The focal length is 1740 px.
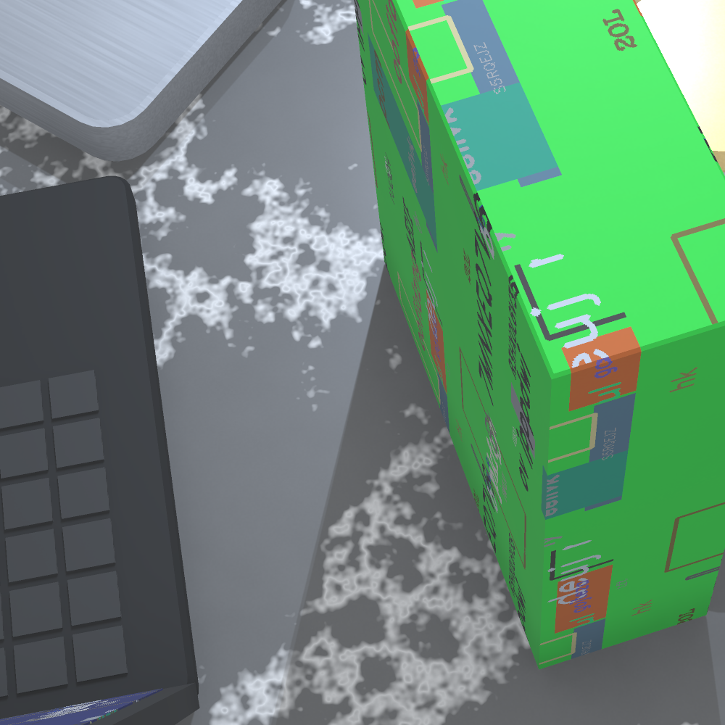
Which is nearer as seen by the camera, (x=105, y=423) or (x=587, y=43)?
(x=587, y=43)

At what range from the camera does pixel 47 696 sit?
546 mm

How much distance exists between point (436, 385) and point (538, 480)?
149mm

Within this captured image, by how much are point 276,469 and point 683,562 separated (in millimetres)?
151

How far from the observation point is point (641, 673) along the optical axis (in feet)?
1.799

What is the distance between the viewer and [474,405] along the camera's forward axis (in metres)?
0.514

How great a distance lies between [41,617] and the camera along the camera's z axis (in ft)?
1.832

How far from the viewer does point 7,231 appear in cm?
63.4

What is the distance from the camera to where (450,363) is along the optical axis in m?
0.537

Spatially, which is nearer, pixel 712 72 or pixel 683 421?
pixel 683 421

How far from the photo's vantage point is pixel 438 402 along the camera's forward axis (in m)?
0.596

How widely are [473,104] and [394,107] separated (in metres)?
0.074

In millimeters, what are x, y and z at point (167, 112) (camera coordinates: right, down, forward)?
(-74, -95, 660)

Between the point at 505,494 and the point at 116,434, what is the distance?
0.496 feet

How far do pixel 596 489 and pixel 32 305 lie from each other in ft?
0.833

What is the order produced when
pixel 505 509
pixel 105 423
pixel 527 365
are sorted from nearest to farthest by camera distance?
1. pixel 527 365
2. pixel 505 509
3. pixel 105 423

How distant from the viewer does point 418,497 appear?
0.583 metres

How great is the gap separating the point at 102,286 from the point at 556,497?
23.7 cm

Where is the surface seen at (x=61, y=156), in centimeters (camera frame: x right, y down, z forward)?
(-11.4, -7.9, 66.4)

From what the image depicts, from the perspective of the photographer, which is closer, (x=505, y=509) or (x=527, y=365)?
(x=527, y=365)

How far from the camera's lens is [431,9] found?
436 mm

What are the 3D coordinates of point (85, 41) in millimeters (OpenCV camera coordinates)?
(-109, -126, 687)

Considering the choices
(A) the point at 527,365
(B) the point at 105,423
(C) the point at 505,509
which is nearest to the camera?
(A) the point at 527,365
